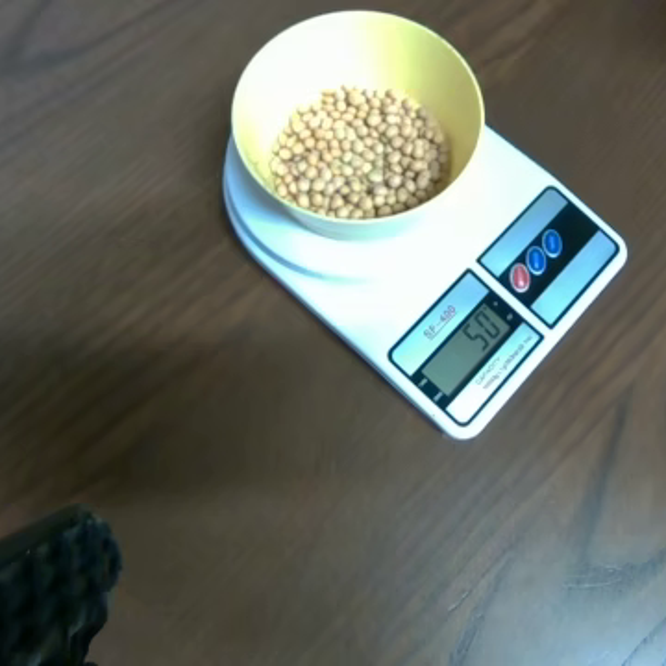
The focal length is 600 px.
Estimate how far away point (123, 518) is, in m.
0.296
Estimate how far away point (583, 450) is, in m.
0.317
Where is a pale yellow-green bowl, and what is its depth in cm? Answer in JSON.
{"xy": [365, 49], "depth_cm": 31.5}
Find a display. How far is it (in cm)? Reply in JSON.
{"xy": [472, 345], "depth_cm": 31.5}
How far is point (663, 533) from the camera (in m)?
0.305
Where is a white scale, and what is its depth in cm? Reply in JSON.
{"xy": [452, 298], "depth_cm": 32.0}
